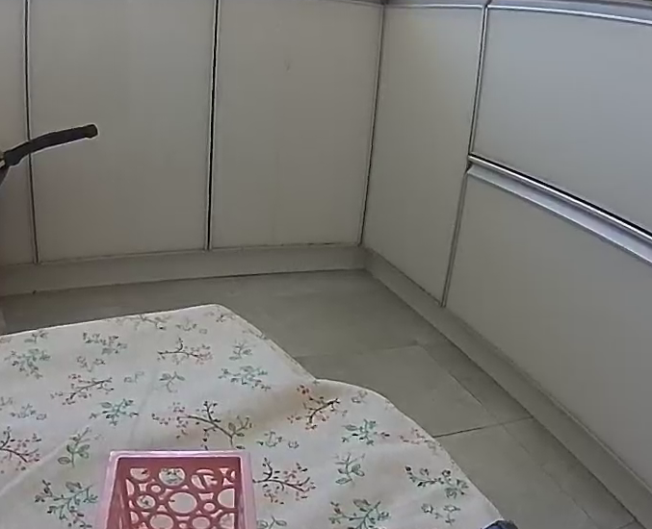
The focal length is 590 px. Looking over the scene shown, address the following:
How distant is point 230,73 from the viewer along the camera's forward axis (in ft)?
4.161

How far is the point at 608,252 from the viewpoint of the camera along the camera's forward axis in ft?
2.716

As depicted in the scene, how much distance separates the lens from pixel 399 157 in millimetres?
1367

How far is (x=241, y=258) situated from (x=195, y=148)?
0.303 m

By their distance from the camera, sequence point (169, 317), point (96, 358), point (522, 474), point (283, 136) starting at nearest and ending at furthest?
point (96, 358) < point (169, 317) < point (522, 474) < point (283, 136)

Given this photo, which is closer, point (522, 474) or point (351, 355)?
point (522, 474)

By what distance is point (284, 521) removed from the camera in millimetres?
388

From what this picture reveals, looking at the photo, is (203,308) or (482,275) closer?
(203,308)

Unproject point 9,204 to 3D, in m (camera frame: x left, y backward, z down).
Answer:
(0.678, -1.162, -0.153)

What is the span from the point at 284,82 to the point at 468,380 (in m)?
0.764

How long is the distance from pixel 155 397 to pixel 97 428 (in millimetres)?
67

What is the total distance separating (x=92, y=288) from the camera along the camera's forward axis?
132.2 centimetres

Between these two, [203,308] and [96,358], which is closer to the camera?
[96,358]

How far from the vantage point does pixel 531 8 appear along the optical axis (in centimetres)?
91.8

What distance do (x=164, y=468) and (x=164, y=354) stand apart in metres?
0.284

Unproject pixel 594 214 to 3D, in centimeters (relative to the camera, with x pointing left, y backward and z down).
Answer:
(-41.3, -84.9, -8.9)

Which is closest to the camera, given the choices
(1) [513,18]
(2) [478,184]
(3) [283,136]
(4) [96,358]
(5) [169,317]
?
(4) [96,358]

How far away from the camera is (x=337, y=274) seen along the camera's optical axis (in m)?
1.556

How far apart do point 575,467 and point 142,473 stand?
834 millimetres

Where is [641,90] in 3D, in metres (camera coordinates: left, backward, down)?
(-0.452, -0.737, -0.261)

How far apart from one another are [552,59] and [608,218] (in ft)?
0.913

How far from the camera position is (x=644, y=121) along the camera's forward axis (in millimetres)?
741

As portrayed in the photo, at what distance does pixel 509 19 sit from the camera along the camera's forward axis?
97.3cm
